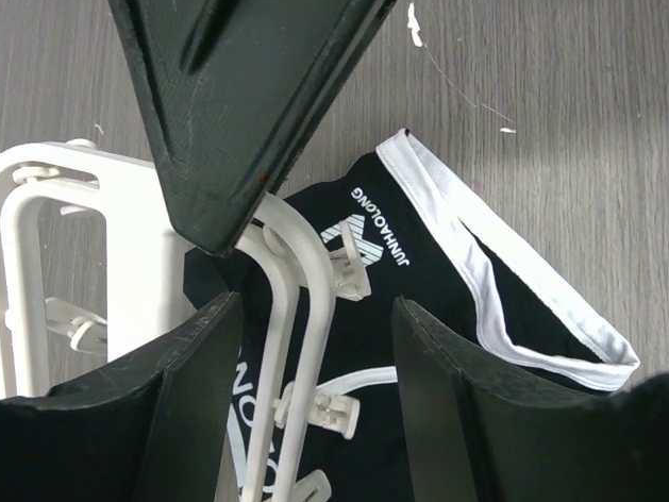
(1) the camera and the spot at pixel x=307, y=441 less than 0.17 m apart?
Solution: no
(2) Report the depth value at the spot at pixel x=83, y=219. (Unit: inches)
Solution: 13.6 in
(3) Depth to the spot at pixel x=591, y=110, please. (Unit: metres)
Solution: 0.254 m
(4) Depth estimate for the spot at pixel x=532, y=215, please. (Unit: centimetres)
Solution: 25.5 cm
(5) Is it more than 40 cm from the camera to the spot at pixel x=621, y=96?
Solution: no
